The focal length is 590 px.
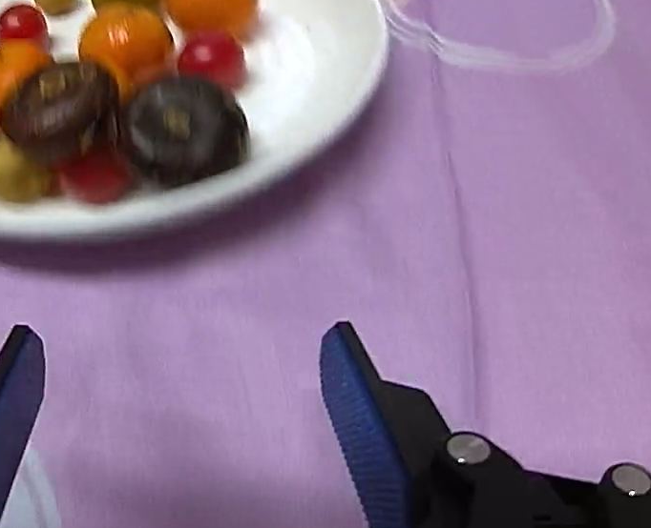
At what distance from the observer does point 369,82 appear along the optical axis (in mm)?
212

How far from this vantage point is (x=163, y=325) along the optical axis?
0.188 meters

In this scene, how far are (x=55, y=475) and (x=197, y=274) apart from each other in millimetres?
84

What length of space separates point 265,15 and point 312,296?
168 mm

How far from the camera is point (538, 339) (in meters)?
0.187

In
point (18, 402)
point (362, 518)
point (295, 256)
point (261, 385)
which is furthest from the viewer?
point (295, 256)

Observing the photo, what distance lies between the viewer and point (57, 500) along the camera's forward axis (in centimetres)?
14.9

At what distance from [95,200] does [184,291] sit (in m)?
0.046

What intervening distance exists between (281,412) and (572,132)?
17.3cm

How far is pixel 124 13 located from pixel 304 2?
99 mm

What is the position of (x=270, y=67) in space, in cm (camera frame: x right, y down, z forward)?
(-2.4, -9.2, 26.3)

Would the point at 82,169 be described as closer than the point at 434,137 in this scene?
Yes

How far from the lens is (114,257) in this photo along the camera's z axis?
0.662 ft

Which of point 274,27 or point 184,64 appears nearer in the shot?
point 184,64

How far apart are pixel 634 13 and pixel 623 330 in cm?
21.7

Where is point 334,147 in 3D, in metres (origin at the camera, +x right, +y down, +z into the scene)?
(0.004, -0.048, 0.240)

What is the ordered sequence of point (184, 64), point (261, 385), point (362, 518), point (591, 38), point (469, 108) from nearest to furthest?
point (362, 518) → point (261, 385) → point (184, 64) → point (469, 108) → point (591, 38)

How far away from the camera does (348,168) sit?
233 millimetres

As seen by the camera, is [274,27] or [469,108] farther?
[274,27]

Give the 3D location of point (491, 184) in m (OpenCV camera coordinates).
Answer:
(0.067, -0.030, 0.227)

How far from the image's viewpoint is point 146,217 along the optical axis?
6.68 inches

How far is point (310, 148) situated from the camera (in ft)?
0.627

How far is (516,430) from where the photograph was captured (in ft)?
0.556
